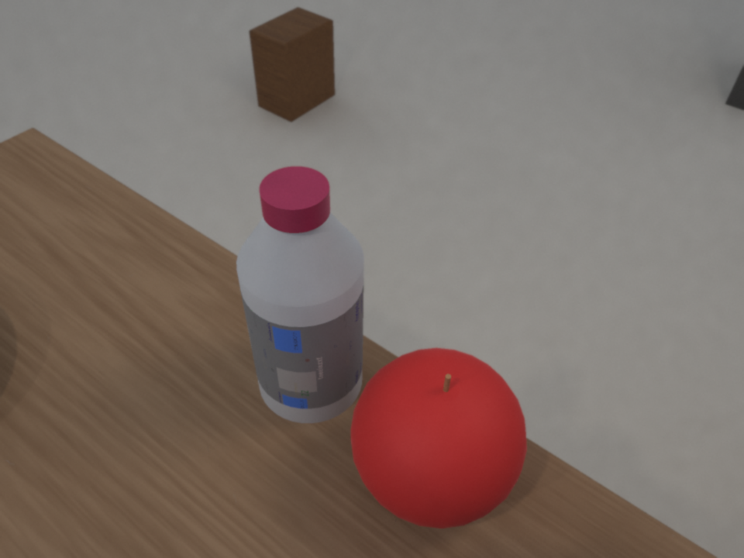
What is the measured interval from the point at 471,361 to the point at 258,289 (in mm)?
104

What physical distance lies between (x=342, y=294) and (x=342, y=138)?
173.2 cm

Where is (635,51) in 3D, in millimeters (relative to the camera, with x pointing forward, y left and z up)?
(2393, -990, 853)

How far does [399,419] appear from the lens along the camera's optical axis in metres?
0.28

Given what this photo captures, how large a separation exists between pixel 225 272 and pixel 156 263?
0.05 meters

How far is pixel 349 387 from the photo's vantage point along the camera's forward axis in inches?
13.74

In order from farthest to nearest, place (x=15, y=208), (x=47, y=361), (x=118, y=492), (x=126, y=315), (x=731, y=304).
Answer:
1. (x=731, y=304)
2. (x=15, y=208)
3. (x=126, y=315)
4. (x=47, y=361)
5. (x=118, y=492)

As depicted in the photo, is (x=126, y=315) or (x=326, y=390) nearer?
(x=326, y=390)

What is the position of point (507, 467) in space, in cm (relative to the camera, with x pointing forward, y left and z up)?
(27.7, -5.9, -8.2)

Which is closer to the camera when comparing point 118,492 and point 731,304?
point 118,492

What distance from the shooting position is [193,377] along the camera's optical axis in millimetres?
374

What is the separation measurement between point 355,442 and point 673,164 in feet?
6.21

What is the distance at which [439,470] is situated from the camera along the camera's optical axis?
26.7 cm

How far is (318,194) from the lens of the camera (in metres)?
0.27

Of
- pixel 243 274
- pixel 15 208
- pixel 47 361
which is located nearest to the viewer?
pixel 243 274

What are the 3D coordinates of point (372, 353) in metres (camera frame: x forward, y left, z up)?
(0.389, 0.000, -0.046)

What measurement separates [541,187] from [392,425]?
5.390 ft

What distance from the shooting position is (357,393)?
1.199ft

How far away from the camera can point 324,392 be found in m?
0.34

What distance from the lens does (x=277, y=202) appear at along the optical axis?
0.27 m

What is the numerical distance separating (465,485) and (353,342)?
0.302ft

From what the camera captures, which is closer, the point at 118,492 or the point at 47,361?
the point at 118,492

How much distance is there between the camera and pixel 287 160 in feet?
6.17
